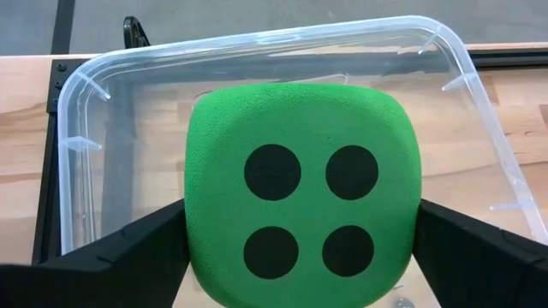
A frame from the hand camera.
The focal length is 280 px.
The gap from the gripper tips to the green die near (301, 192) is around 3 centimetres.
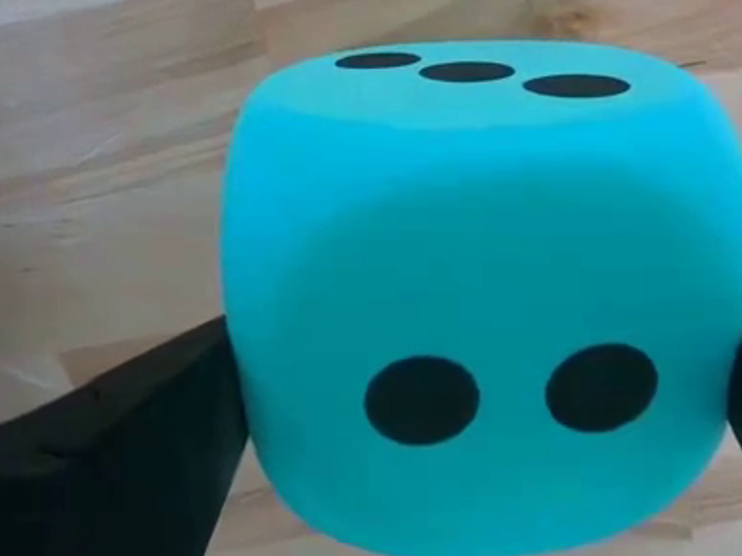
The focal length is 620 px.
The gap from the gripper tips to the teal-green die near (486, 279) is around 3 centimetres.
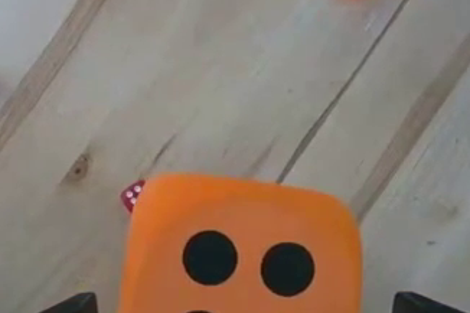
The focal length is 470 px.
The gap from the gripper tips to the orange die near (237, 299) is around 4 centimetres.
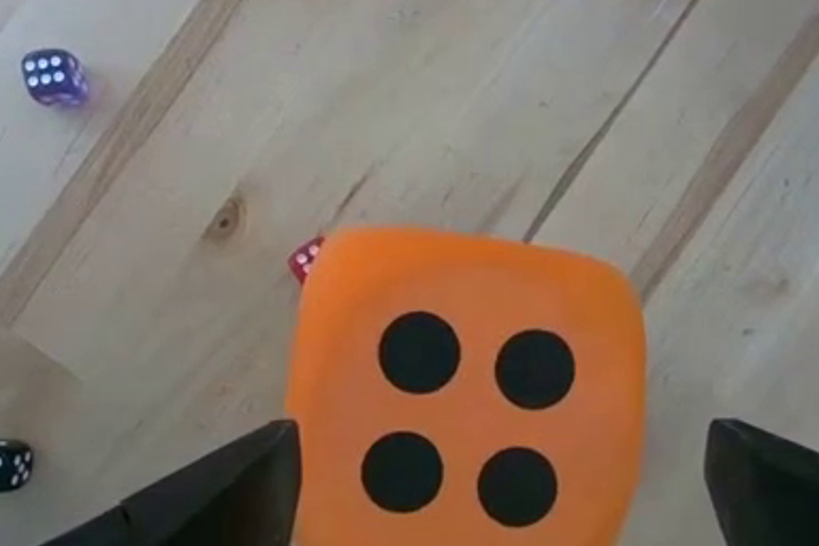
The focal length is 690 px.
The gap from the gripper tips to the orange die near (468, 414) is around 4 centimetres.
